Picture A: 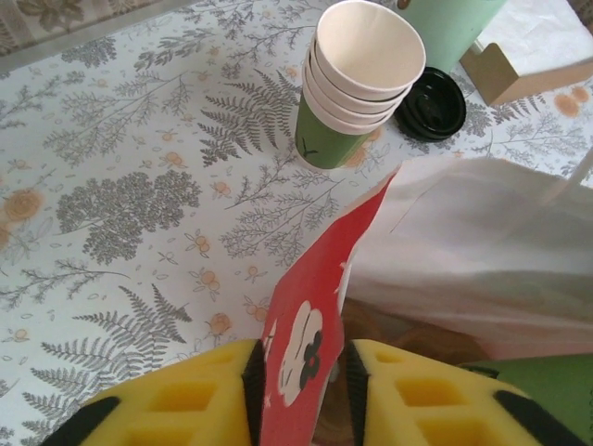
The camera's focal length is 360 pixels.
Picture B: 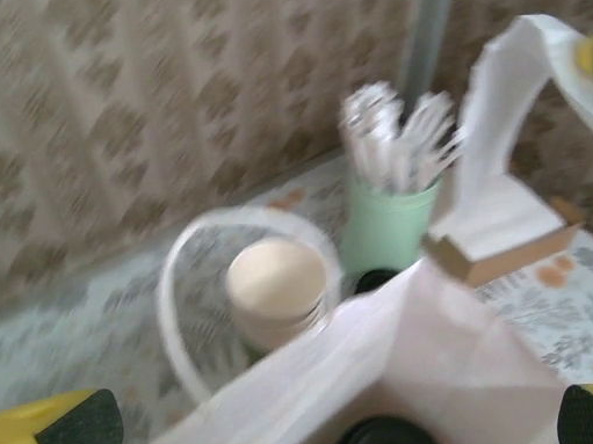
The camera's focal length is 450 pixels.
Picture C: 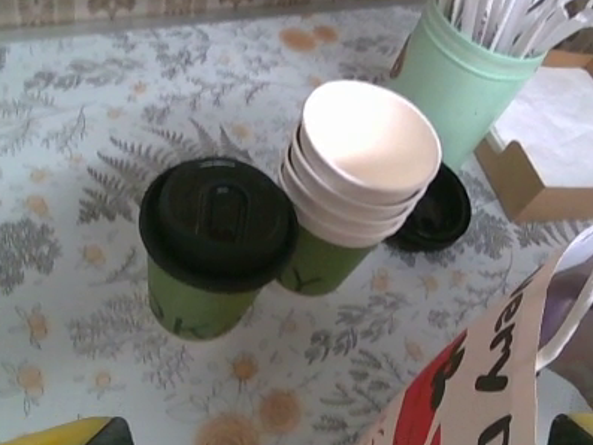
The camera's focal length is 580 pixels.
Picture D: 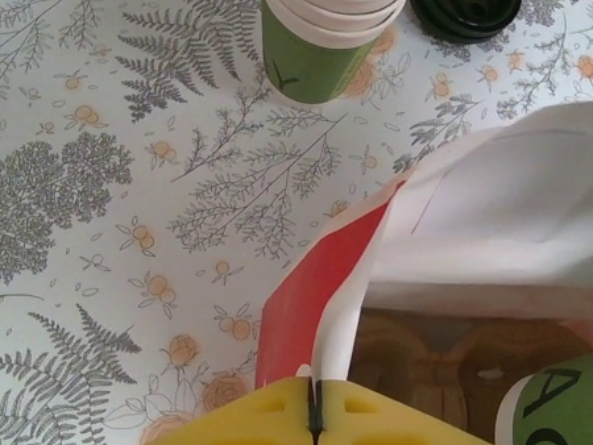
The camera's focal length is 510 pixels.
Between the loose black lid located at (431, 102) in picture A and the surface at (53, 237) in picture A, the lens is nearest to the surface at (53, 237) in picture A.
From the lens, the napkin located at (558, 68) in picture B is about thirty-nine centimetres away.
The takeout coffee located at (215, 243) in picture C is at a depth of thirty centimetres.
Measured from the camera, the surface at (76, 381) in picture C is thirty-seven centimetres away.
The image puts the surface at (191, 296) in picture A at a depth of thirty-three centimetres.
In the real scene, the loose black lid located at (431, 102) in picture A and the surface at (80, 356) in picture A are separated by forty-six centimetres, point to point.
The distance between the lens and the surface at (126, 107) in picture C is fifty-one centimetres.
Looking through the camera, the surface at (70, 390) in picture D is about thirty-one centimetres away.
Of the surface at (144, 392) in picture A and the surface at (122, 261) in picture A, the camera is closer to the surface at (144, 392) in picture A.
